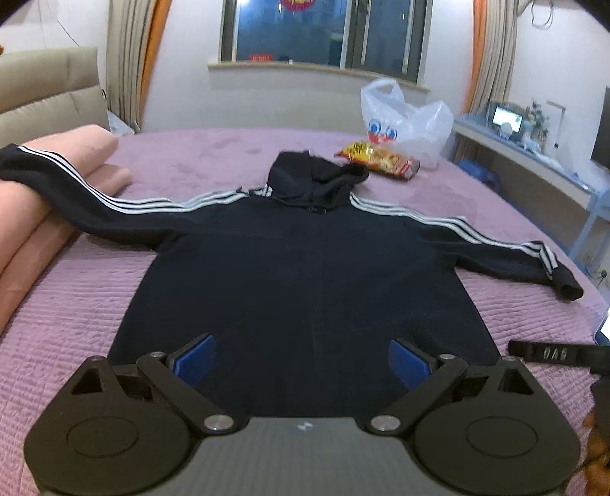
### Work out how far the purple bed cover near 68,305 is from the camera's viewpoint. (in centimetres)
About 30.4 centimetres.

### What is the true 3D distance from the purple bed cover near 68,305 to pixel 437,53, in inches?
About 100.3 inches.

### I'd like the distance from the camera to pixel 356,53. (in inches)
About 63.8 inches.

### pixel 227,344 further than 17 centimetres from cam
Yes.

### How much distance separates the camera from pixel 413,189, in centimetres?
About 75.7 centimetres.

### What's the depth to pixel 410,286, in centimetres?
About 38.9 centimetres.

